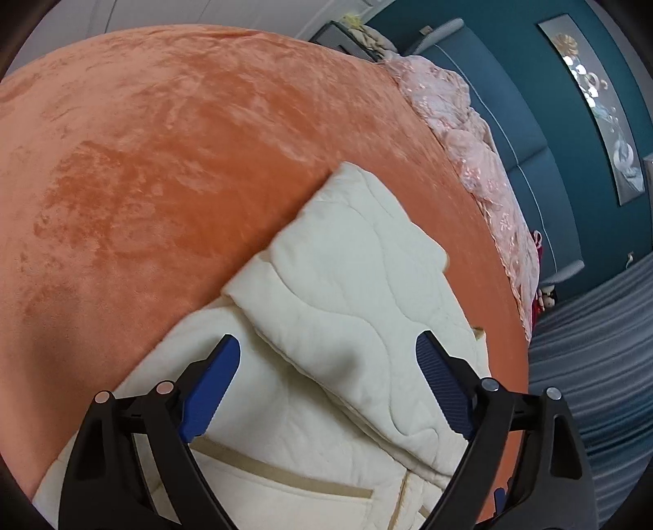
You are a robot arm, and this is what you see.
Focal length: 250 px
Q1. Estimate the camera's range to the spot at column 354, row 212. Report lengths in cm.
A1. About 20.1 cm.

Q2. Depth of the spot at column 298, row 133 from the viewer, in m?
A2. About 0.265 m.

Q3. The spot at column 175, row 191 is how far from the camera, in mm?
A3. About 148 mm.

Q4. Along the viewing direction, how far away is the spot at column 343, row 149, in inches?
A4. About 12.8 in.

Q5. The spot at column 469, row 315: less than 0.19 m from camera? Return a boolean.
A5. False

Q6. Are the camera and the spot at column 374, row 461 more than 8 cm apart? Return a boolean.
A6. True

